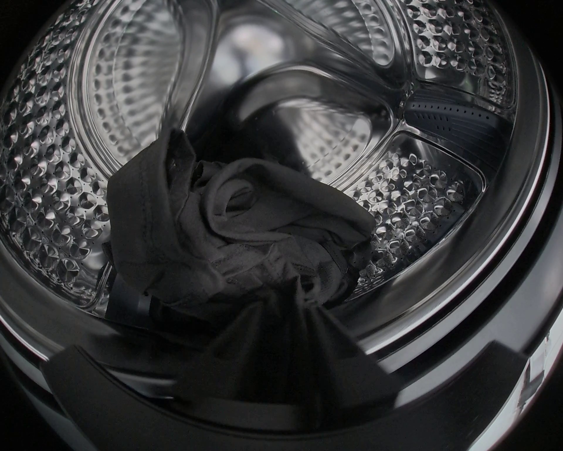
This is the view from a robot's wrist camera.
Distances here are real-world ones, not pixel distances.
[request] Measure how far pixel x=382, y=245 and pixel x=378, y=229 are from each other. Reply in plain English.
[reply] The straight-line distance between pixel x=382, y=245 and pixel x=378, y=229 is 25 mm.
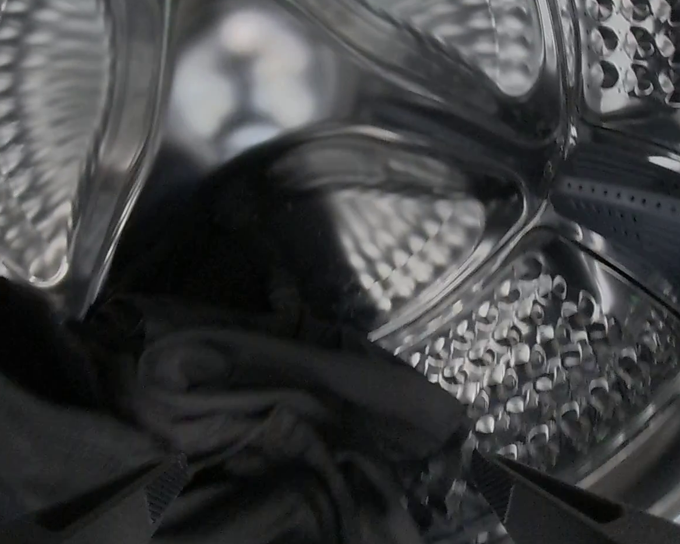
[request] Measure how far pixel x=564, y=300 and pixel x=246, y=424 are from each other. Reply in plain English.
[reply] The straight-line distance between pixel x=564, y=300 and pixel x=246, y=424 is 245 mm.
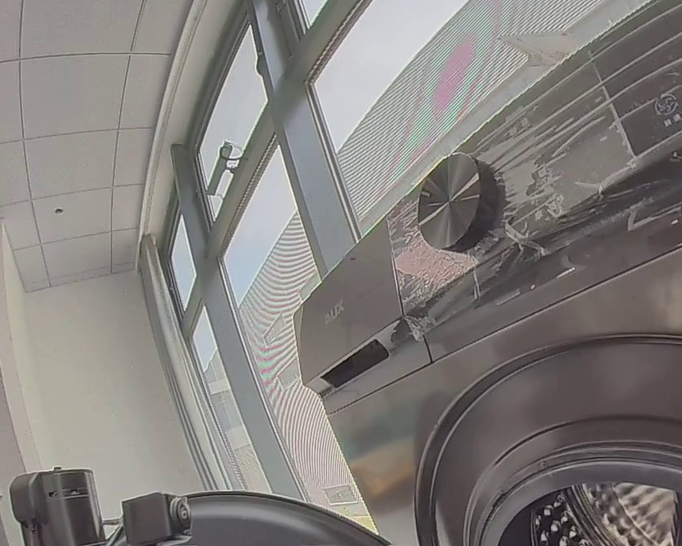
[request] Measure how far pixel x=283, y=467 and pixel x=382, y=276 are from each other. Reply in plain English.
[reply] The straight-line distance between pixel x=283, y=467 and pixel x=382, y=276 is 2467 mm.
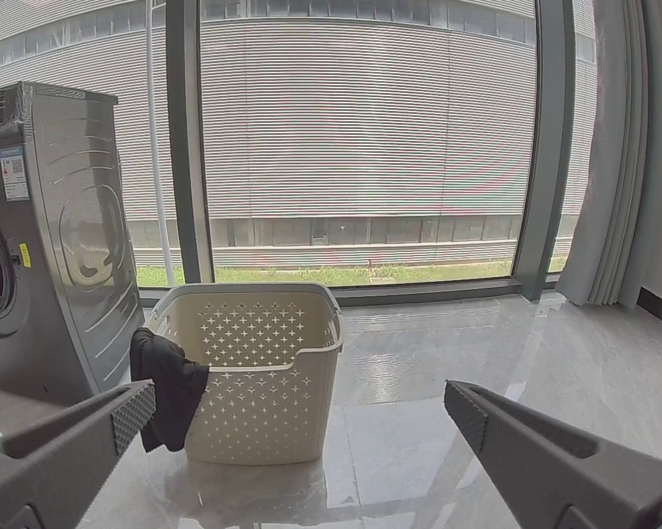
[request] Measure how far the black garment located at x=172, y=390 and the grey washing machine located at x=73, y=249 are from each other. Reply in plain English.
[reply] The straight-line distance between the black garment located at x=172, y=390 and the grey washing machine located at x=73, y=249 is 423 mm.
